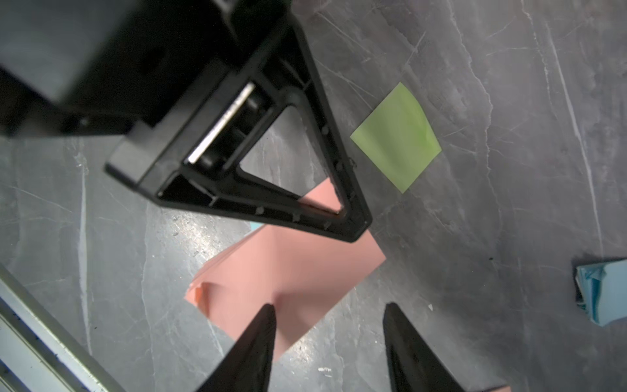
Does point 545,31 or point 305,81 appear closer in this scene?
point 305,81

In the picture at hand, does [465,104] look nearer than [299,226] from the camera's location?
No

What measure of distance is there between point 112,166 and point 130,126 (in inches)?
0.46

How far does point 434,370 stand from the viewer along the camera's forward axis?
0.203 feet

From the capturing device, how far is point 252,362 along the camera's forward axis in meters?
0.068

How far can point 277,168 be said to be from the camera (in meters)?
0.208

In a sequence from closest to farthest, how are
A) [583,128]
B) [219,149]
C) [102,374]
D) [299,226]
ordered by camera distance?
[219,149] < [299,226] < [102,374] < [583,128]

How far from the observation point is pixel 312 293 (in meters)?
0.104

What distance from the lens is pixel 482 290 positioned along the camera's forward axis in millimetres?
215

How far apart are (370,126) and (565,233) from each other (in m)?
0.225

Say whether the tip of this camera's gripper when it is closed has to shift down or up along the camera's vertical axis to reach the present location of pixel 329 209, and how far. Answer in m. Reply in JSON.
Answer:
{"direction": "up", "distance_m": 0.043}

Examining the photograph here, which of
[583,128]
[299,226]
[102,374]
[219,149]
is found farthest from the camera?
[583,128]

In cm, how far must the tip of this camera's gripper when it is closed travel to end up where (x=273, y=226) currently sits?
4.3

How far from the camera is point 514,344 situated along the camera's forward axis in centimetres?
21.4

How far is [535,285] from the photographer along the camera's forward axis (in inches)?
8.62

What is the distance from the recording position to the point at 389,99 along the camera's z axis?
8.57 inches

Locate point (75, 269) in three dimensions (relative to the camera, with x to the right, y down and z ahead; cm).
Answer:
(-21.5, 6.4, 19.0)

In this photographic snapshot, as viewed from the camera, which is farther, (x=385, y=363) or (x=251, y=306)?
(x=385, y=363)

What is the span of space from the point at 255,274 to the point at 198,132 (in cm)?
6.2

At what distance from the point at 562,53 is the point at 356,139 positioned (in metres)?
0.246

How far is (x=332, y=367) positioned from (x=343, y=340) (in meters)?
0.024

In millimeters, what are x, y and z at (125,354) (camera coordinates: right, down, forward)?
(-171, 131, 189)

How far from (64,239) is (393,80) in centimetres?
32.9

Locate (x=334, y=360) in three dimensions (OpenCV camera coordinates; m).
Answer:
(0.010, 0.145, 0.201)

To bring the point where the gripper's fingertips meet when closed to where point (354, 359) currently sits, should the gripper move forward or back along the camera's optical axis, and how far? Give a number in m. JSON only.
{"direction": "forward", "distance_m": 0.108}

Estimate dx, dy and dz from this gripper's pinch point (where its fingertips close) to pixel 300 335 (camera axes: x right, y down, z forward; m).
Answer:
(-0.012, 0.014, 0.011)

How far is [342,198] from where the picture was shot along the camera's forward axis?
9.1cm
